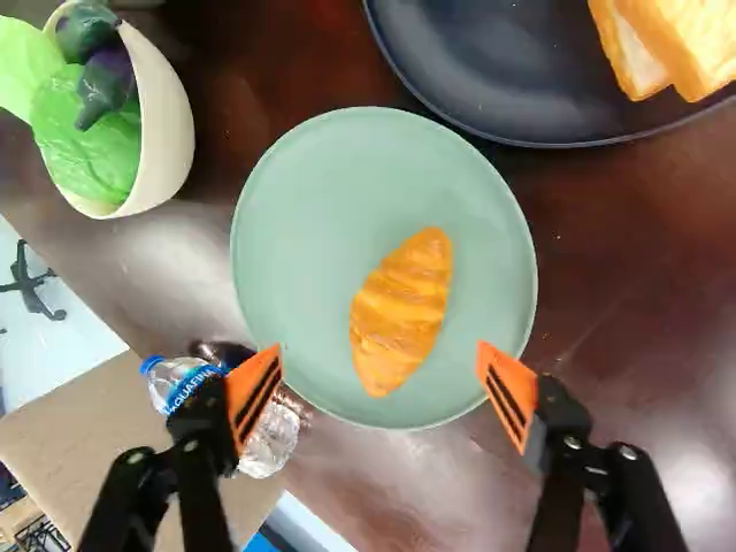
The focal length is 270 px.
Give me the range from the camera to the surface at (198, 58). Report lengths in centimetres.
23.7cm

Give me the range from the camera to the surface at (629, 354). Report lengths in centimetres.
18.1cm

Give me the range from the camera to the surface at (515, 105). Report lengths in centimetres.
16.3cm

Give me the range from the camera to the surface at (447, 324). Report lengths in centimetres.
21.3cm

Give me the range from the camera to the surface at (460, 330). Report lengths in centimetres.
21.0cm

Give me the range from the camera to the surface at (461, 27). Report lengths in centimetres.
16.5cm

Give me the range from the camera to the surface at (357, 171). Report lengths in centimetres.
20.3cm

The surface at (461, 27) is how far from the surface at (515, 105) (centimetres)?
5.9cm

